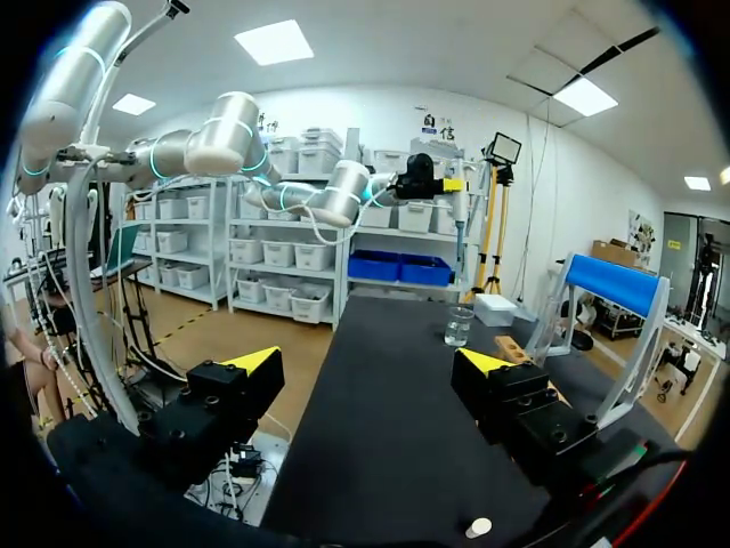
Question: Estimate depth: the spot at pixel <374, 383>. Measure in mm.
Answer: Around 398 mm.

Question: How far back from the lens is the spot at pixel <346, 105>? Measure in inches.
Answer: I'd estimate 87.9 in.

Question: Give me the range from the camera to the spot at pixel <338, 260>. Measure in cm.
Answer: Somewhere near 202.5 cm.

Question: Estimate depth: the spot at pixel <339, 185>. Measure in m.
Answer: Around 0.581 m.

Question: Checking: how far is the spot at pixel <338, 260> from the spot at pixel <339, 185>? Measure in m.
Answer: Best guess: 1.464 m.

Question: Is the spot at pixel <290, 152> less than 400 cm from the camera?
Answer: yes

